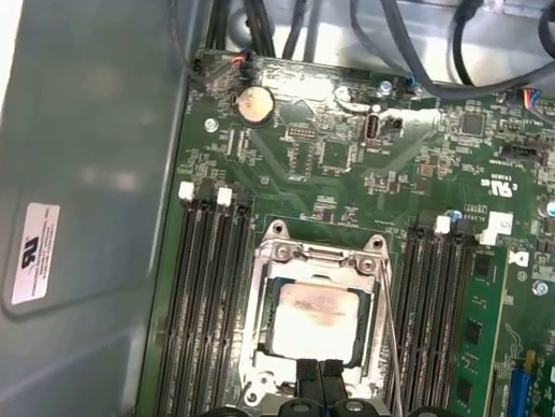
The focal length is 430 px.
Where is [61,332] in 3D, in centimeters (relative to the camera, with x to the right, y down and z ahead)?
(-7.7, 4.4, 15.4)

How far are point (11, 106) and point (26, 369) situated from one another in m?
0.082

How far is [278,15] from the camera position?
0.860 feet

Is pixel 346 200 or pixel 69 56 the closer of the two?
pixel 69 56

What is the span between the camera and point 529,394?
0.211 m

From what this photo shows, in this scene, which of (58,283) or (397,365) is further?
(397,365)

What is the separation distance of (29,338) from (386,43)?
0.233 meters

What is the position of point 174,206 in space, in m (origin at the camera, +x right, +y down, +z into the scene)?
(-0.058, -0.001, 0.241)

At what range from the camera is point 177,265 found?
9.24 inches

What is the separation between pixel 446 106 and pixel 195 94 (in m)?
0.142

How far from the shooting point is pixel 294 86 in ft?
0.794

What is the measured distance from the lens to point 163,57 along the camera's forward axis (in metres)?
0.210

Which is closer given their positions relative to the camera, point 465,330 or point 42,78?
point 42,78

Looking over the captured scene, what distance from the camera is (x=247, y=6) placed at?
255 mm

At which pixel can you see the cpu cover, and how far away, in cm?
(319, 262), 23.0 cm

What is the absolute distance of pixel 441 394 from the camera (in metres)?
0.224

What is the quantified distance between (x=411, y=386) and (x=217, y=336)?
0.358ft

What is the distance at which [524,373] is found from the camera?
0.710 feet
